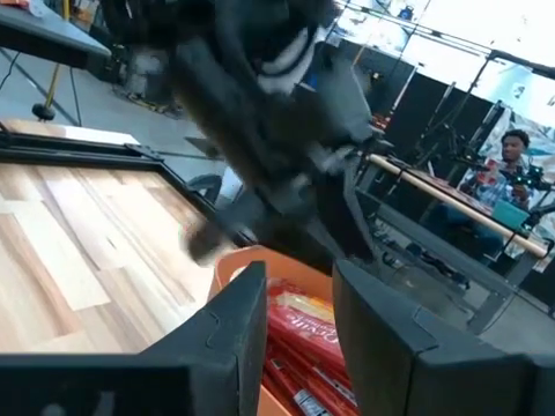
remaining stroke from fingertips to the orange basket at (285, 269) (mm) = 267
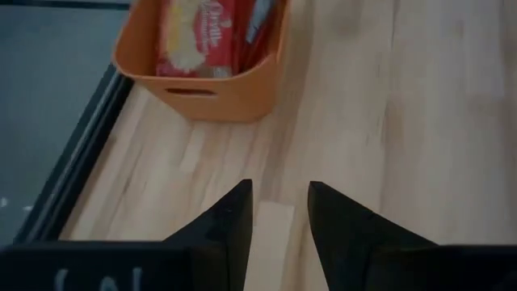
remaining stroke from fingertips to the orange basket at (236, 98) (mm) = 189
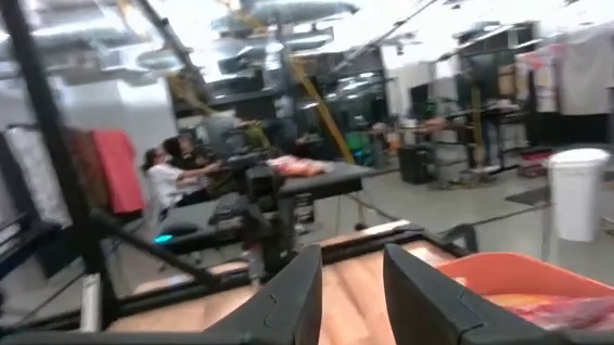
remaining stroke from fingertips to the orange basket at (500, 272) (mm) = 289
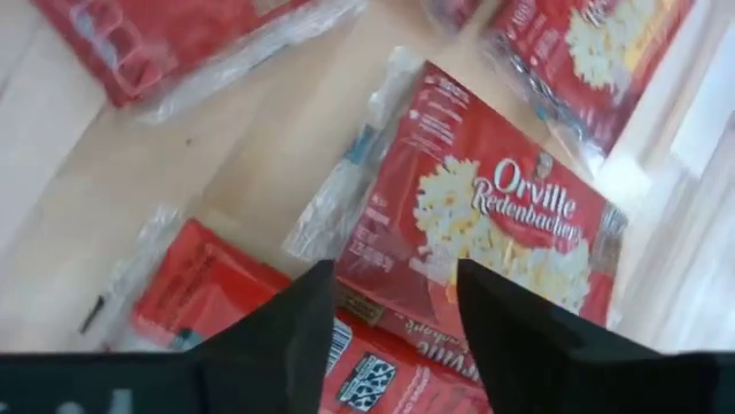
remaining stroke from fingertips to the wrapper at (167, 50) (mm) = 45
